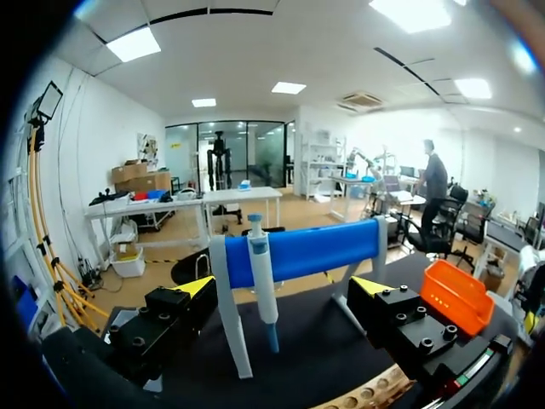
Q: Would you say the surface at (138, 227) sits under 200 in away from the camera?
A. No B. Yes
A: B
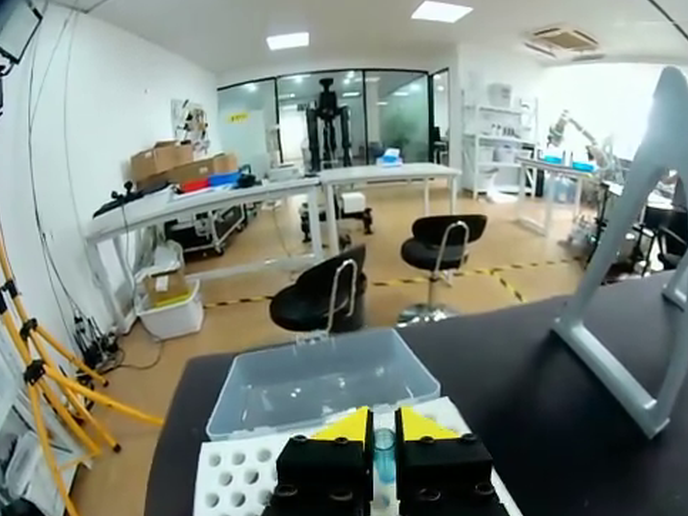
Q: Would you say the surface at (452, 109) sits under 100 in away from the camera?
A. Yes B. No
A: B
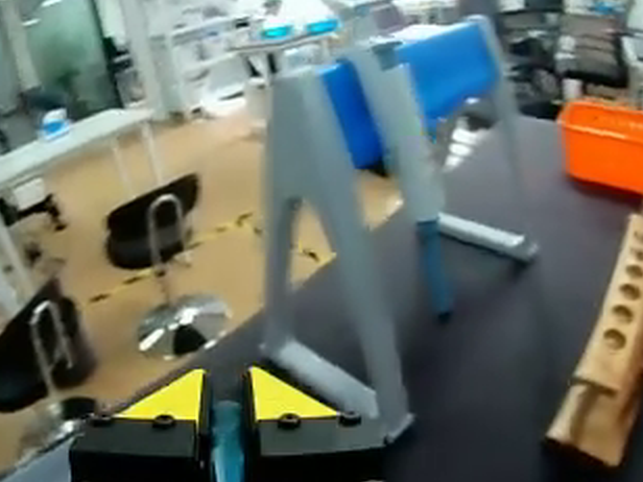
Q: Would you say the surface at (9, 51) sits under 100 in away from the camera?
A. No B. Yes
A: A
